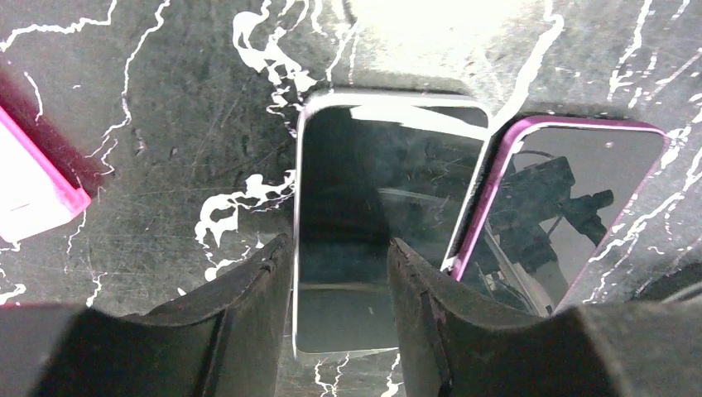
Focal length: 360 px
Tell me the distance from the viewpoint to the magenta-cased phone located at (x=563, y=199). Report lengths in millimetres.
159 millimetres.
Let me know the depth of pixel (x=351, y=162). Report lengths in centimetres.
13.3 centimetres.
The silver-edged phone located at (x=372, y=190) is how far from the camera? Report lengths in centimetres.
14.1 centimetres.
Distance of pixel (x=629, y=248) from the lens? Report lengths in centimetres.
19.9 centimetres.
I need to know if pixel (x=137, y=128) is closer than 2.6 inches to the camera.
No.
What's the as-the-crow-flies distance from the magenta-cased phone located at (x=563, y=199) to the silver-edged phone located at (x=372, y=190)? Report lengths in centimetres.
8.8 centimetres.
